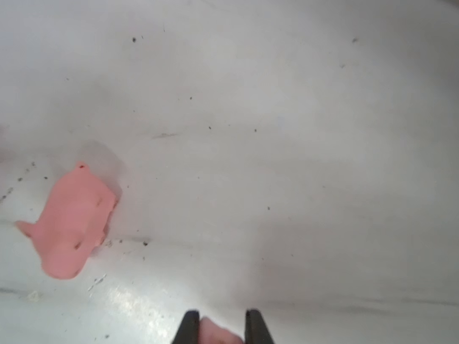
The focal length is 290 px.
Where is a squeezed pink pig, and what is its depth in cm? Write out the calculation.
Pixel: (67, 233)
Endpoints: (47, 200), (94, 247)
Size in pixels = √((94 - 47)² + (247 - 200)²) = 66 px
True size ≈ 3.0 cm
Distance = focal length × true size / size in pixels = 290 × 3.0 / 66 = 13.2 cm
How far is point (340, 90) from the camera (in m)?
0.140
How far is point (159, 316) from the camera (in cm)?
14.3
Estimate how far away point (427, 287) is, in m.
0.126
